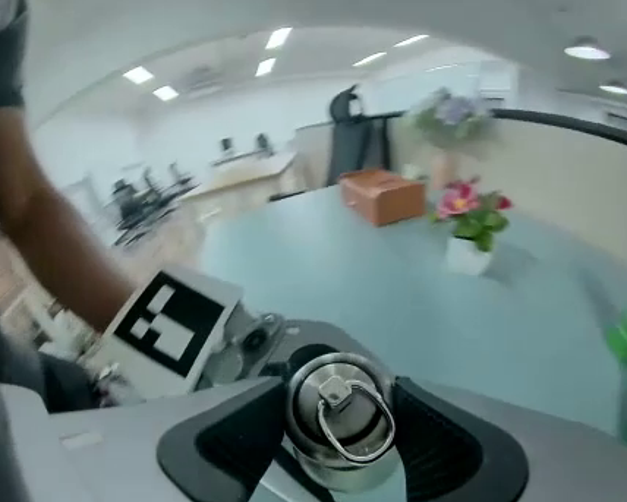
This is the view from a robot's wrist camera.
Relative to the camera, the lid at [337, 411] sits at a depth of 7.6cm.
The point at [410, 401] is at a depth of 6.9cm.
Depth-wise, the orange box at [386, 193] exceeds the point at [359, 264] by 7.6cm.
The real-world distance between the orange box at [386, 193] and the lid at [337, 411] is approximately 47.5cm.
